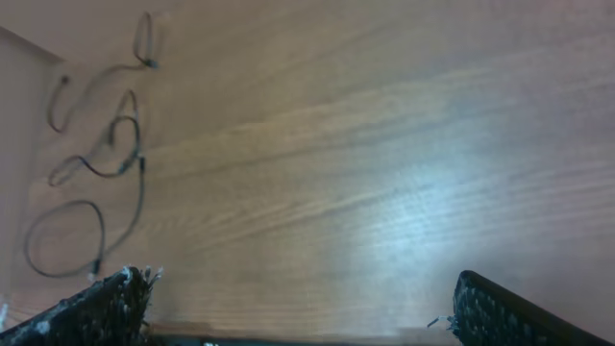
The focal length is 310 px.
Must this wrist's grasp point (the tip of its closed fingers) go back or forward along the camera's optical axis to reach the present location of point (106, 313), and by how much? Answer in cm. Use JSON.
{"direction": "back", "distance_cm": 2.1}

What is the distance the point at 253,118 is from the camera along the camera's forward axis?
1.918 ft

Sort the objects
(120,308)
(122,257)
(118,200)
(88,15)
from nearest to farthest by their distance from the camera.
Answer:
1. (120,308)
2. (122,257)
3. (118,200)
4. (88,15)

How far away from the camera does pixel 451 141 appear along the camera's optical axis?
0.429 meters

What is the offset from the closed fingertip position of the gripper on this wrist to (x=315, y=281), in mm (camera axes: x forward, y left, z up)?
(370, -17, -129)

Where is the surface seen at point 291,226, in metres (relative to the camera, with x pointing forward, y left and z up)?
(0.500, 0.021, -0.088)

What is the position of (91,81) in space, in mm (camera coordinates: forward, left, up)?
(854, 588, 249)

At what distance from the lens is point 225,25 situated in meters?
0.678

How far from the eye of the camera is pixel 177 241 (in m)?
0.592

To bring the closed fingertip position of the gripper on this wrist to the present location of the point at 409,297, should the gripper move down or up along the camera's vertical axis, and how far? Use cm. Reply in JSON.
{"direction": "down", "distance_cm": 13.0}

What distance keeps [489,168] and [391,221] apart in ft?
0.472

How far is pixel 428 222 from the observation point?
419 millimetres

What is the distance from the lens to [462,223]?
40.1cm

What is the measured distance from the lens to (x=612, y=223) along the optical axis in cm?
34.0

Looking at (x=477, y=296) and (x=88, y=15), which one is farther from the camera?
(x=88, y=15)

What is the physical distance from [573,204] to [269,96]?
47.2 centimetres

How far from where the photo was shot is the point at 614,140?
1.167 ft

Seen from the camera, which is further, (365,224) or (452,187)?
(365,224)

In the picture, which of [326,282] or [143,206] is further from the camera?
[143,206]

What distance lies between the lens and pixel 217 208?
570mm

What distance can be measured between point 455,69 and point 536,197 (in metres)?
0.204

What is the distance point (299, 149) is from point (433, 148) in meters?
0.211

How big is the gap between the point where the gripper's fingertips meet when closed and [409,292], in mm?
365

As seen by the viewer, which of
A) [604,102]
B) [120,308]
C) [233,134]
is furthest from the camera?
[233,134]

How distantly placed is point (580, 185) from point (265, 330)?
0.461 metres

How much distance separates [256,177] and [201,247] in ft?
0.539

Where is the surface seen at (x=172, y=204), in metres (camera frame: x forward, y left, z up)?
(0.619, 0.263, -0.065)
